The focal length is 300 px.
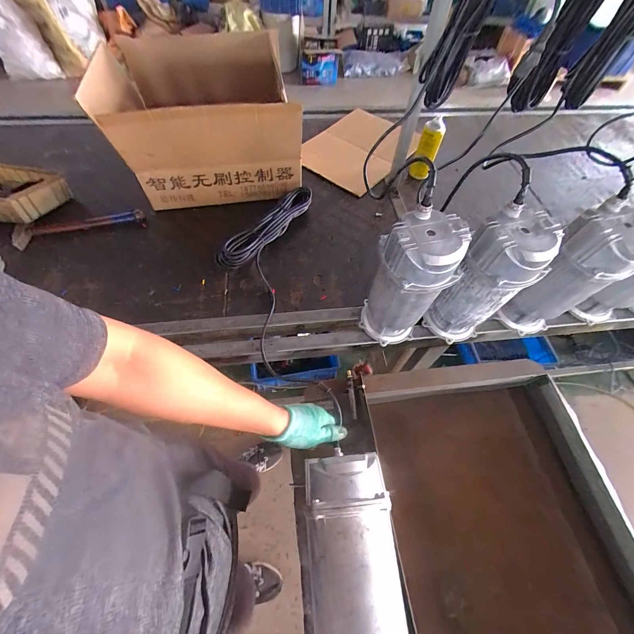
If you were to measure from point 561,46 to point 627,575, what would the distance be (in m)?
0.985

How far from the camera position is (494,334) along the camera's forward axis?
73.5cm

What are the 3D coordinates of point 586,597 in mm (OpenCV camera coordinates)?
(499, 519, 547)

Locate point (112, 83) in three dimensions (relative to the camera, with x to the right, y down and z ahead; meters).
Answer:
(-0.575, -0.655, 0.829)

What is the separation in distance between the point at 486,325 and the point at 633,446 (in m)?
1.446

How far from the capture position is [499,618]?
57.4 centimetres

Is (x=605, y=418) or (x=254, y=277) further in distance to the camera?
(x=605, y=418)

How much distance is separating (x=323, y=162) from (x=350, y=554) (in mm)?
1102

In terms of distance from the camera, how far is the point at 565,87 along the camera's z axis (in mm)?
636

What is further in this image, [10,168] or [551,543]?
[10,168]

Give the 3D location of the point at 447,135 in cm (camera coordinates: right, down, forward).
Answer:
(56.9, -79.3, 128.9)

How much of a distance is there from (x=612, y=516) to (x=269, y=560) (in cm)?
106.0

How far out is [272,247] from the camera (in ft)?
2.661

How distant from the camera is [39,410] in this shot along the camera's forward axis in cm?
19.8

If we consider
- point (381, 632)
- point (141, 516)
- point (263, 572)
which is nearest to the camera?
point (141, 516)

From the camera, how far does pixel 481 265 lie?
50.6cm

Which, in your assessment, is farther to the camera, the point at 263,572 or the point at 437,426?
the point at 263,572

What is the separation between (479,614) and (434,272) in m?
0.683

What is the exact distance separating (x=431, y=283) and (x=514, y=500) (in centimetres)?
54.5

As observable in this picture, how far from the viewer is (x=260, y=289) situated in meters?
0.755

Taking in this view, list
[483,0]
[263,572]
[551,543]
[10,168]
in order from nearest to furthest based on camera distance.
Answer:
[483,0], [551,543], [10,168], [263,572]

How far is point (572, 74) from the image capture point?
61.5cm

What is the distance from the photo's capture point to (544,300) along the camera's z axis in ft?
2.018
